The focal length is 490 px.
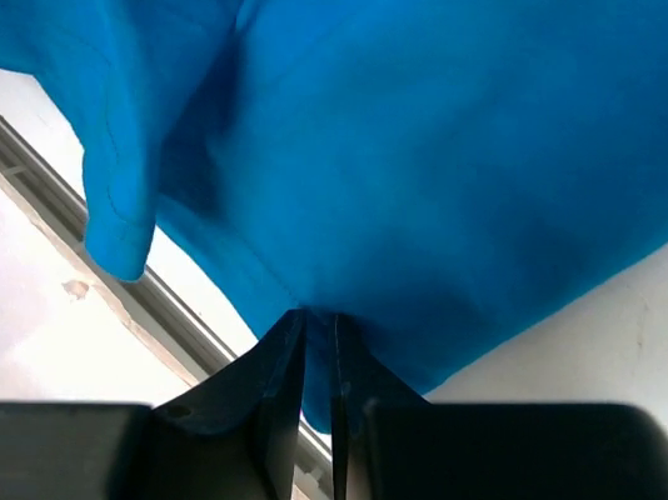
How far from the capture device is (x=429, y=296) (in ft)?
0.41

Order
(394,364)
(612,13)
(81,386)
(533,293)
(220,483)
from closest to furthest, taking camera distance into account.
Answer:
(220,483)
(612,13)
(533,293)
(394,364)
(81,386)

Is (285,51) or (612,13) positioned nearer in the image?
(612,13)

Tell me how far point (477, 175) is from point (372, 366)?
4.7 centimetres

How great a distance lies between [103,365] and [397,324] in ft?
0.60

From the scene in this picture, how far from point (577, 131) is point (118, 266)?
0.11m

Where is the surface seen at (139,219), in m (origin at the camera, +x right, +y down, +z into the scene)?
(-0.047, -0.007, 0.119)

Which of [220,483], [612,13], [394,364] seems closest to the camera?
[220,483]

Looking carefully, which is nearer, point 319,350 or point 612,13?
point 612,13

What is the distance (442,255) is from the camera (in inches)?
4.68

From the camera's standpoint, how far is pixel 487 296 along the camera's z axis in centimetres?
11.6

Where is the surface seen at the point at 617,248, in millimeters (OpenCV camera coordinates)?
(57, 0, 98)

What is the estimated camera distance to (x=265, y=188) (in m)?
0.14

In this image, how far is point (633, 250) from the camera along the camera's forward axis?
96mm

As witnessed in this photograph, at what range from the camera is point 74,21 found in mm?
151

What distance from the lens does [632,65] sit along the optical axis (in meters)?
0.08

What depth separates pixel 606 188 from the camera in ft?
0.31

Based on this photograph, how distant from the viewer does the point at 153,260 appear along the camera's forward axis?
0.19 meters

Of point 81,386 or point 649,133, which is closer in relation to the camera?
point 649,133

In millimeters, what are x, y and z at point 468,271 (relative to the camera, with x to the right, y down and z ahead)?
(32, 5, 117)

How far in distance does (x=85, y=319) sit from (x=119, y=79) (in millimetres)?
168

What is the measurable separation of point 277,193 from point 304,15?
46mm
